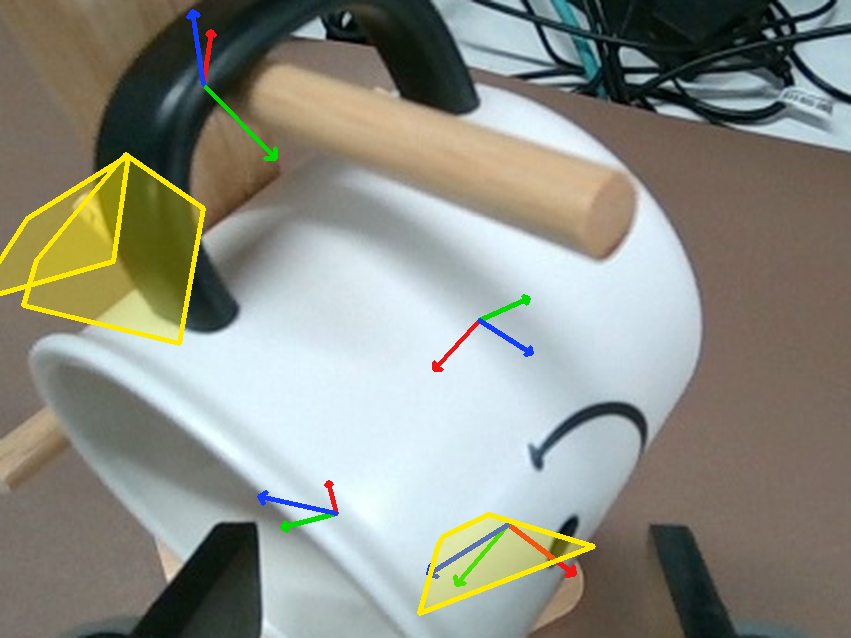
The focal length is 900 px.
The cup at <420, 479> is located 5.0 centimeters from the end effector's fingertips.
